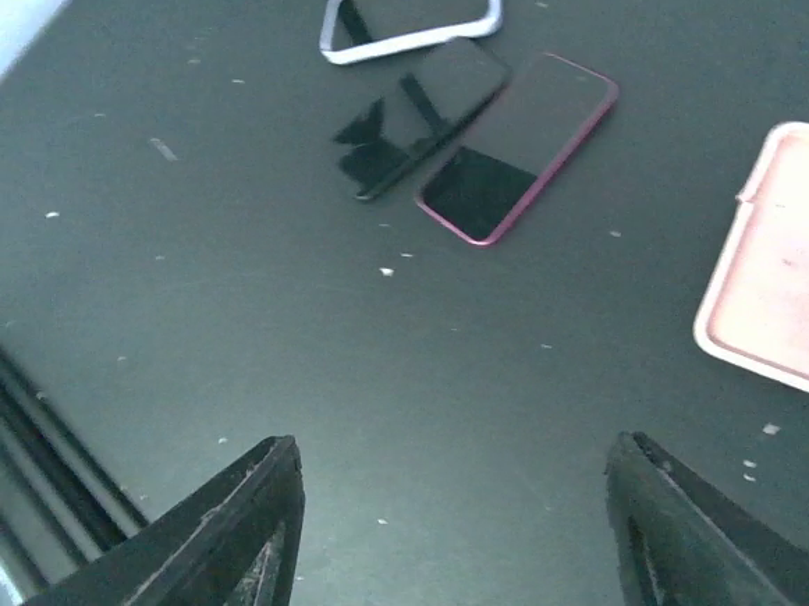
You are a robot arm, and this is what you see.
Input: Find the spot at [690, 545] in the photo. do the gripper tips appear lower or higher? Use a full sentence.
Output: In the photo, the gripper tips appear higher than the spot at [690, 545].
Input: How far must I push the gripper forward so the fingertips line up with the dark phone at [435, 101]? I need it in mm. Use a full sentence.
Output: To be level with the dark phone at [435, 101], the gripper must still advance 357 mm.
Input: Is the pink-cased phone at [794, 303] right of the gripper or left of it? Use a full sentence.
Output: To grasp the pink-cased phone at [794, 303], the jaws have to slide right.
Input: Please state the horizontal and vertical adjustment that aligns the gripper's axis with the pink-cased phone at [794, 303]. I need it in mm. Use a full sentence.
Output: In the gripper's own frame, pointing the fingers straight at the pink-cased phone at [794, 303] calls for a shift of 186 mm to the right and 71 mm down.
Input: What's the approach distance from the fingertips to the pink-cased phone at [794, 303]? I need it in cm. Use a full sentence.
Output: Along where the gripper points, the separation between its tips and the pink-cased phone at [794, 303] is 18.8 cm.
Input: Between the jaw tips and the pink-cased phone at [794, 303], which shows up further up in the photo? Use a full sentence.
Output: In the photo, the pink-cased phone at [794, 303] appears further up.
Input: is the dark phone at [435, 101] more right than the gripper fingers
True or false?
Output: False
